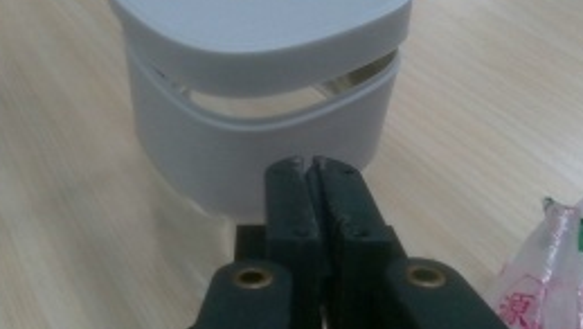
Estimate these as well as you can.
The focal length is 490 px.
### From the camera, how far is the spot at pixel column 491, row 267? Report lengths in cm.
Its depth is about 22 centimeters.

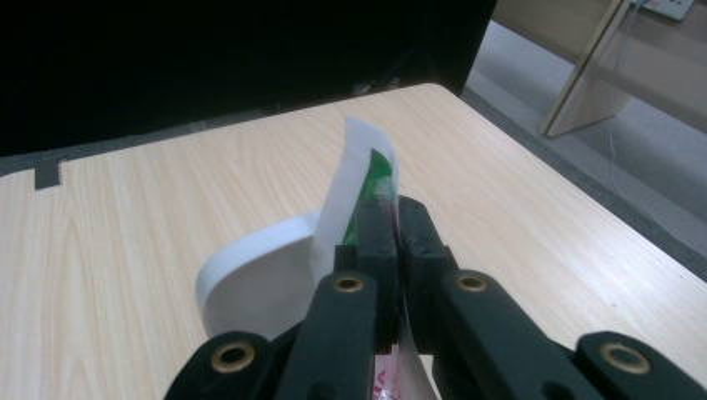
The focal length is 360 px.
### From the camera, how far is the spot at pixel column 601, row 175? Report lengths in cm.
Its depth is about 156 centimeters.

